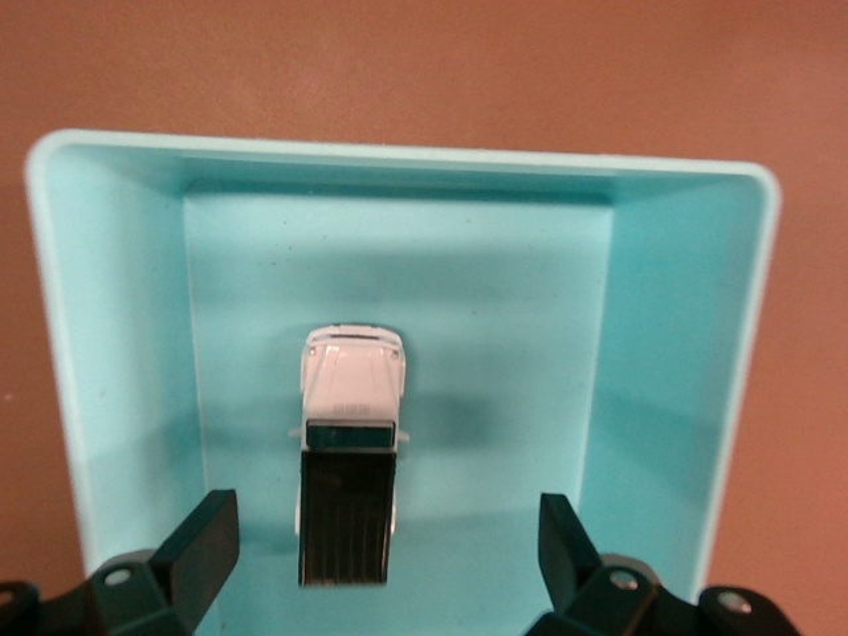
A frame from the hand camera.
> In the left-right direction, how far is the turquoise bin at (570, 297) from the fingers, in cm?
9.1 centimeters right or so.
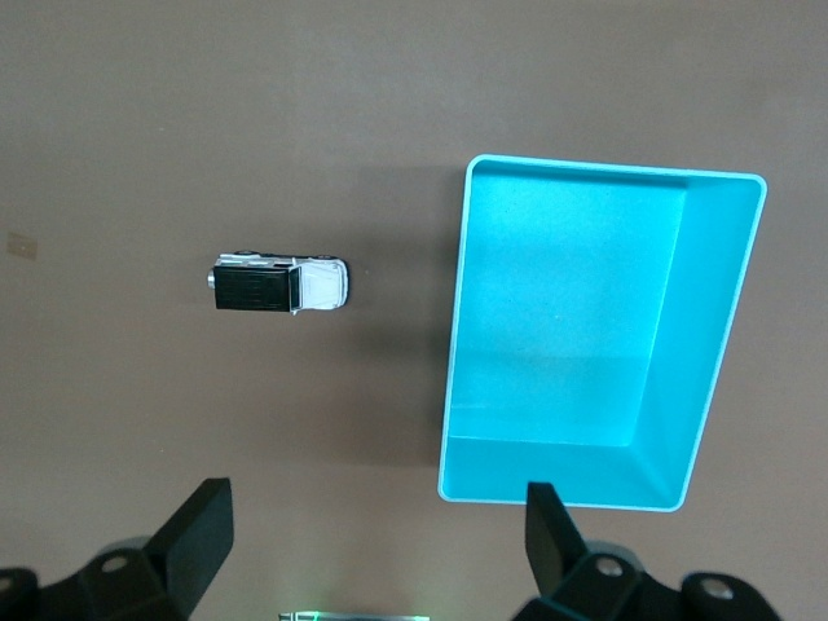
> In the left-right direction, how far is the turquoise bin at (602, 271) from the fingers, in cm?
20.5 centimeters right or so.
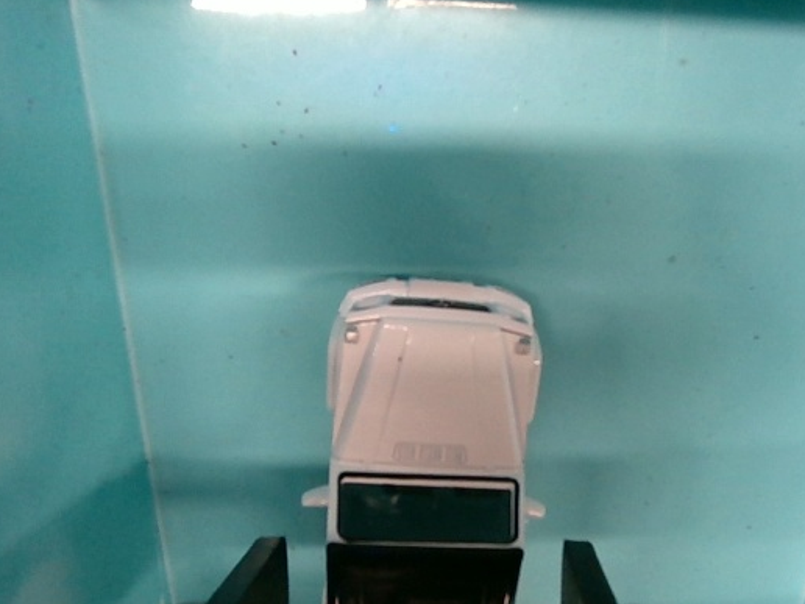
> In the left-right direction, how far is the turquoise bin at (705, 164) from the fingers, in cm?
7.2 centimeters right or so.
